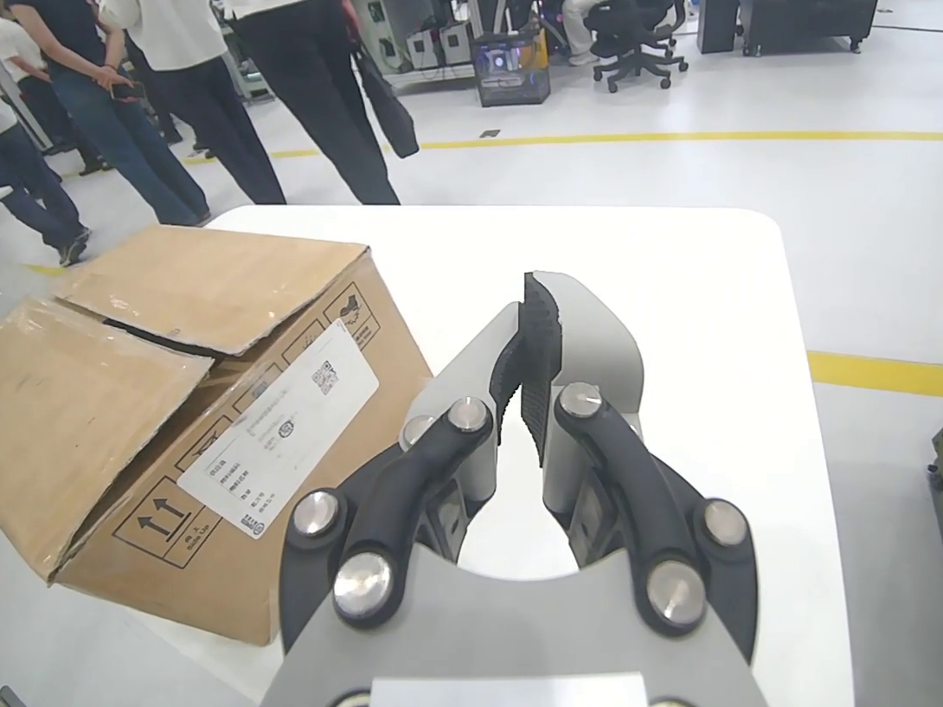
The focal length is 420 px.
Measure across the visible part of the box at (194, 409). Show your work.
True size ≈ 26.4 cm
Edges: (135, 608), (246, 235)
Apparent size = √((246 − 135)² + (608 − 235)²) = 389 px
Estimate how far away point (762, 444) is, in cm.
31.5
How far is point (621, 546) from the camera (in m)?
0.070
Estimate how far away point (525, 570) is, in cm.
28.3
